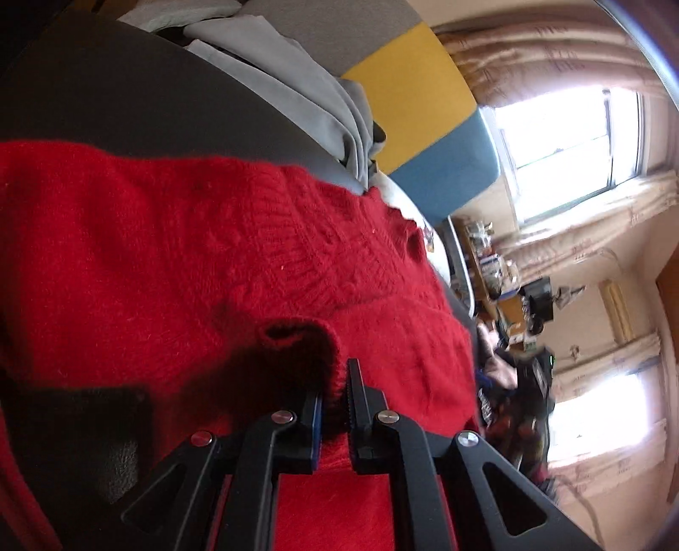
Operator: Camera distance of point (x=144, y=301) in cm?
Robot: 8.8 cm
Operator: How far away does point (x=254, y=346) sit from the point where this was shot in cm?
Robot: 12.1 cm
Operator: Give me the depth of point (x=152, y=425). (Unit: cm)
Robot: 7.7 cm
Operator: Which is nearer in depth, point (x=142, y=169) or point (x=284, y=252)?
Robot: point (x=142, y=169)
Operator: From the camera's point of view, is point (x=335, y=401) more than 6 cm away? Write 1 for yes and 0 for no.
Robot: 1
